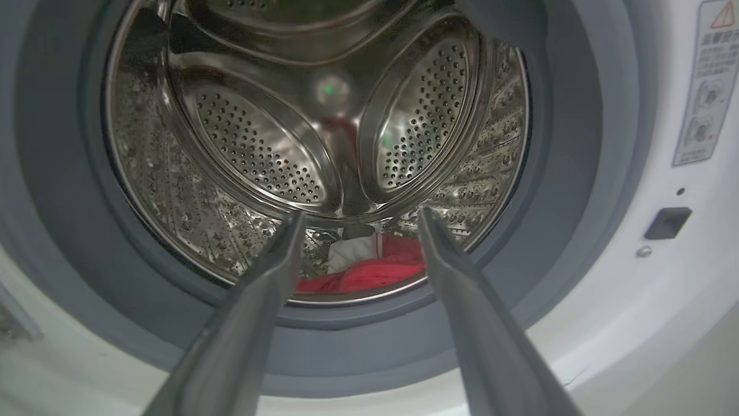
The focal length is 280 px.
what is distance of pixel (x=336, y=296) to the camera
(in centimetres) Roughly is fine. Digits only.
32
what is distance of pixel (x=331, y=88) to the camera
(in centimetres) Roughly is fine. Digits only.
47
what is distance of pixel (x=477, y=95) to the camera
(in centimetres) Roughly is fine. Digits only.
50
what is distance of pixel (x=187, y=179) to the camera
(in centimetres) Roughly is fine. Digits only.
44
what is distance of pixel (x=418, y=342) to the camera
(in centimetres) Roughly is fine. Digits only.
24
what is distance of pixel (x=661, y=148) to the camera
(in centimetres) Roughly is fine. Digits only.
14
